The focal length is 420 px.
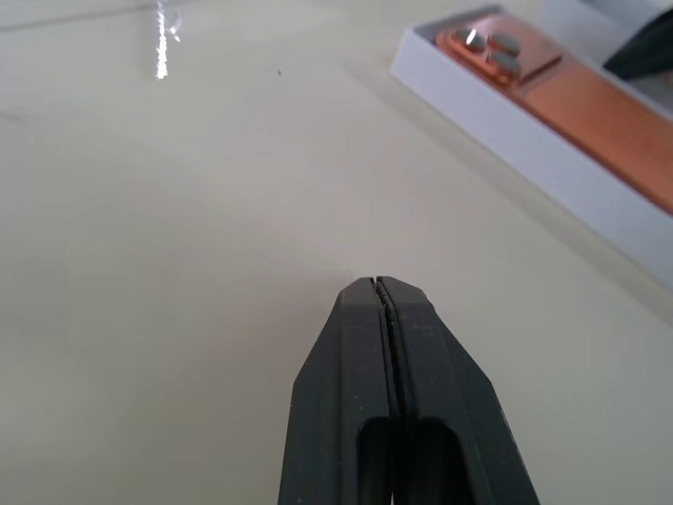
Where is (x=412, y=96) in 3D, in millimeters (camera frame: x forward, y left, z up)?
(192, -36, 74)

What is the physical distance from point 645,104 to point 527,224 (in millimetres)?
106

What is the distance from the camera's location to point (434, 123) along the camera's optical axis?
184 millimetres

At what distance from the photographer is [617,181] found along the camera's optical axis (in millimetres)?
153

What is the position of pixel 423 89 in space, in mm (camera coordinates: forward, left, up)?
(187, -40, 75)

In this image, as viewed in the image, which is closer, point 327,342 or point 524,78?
point 327,342

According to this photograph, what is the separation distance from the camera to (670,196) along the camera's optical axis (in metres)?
0.155

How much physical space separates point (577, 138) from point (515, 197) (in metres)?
0.032

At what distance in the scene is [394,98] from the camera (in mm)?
187

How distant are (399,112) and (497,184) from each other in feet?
0.173

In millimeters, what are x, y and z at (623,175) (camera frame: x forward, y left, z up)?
(156, -109, 30)

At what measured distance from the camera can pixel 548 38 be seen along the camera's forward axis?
211mm

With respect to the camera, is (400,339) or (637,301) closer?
(400,339)

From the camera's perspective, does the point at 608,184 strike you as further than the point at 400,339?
Yes

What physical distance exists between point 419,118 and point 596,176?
7.5 centimetres

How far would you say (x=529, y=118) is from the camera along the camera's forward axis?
0.163 m

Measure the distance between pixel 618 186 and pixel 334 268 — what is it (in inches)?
4.51

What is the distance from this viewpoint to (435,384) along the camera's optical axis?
0.200ft

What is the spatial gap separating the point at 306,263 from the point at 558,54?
0.584ft

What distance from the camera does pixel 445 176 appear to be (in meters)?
0.164

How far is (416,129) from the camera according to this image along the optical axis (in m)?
0.177
